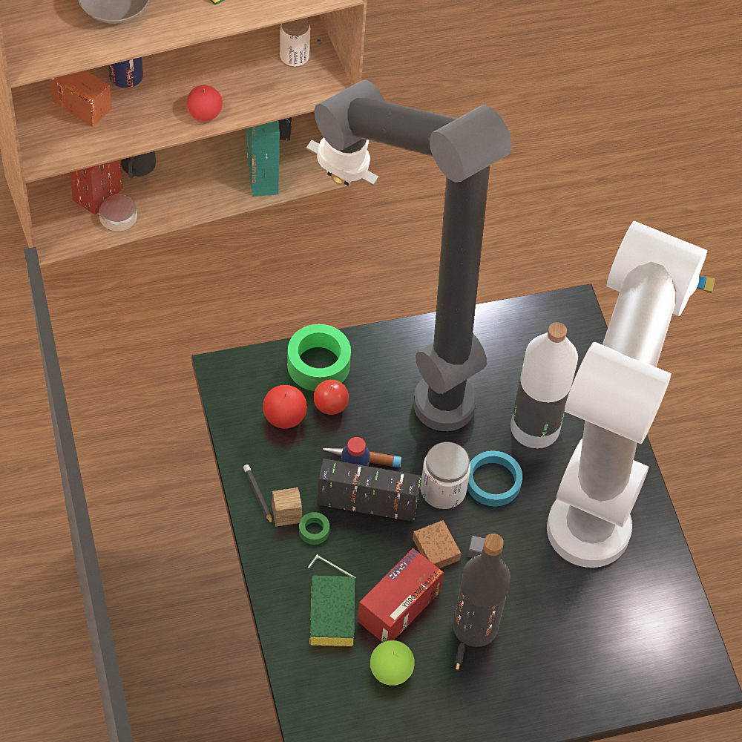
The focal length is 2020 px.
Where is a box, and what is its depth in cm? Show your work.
Location: (368, 490)
Edge pixels: (319, 481), (417, 498)
Size in the image = sqrt((417 - 319)**2 + (498 - 481)**2) = 99 px
Actual size ~ 16.8 cm
Distance = focal length * actual size / size in the image = 2020 * 16.8 / 99 = 342.8 cm
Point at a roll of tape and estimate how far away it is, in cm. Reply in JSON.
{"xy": [501, 461], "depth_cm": 351.0}
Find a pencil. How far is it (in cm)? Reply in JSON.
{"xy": [257, 493], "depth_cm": 345.5}
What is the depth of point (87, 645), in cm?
402.2
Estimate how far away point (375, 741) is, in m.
3.234
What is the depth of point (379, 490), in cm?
337.9
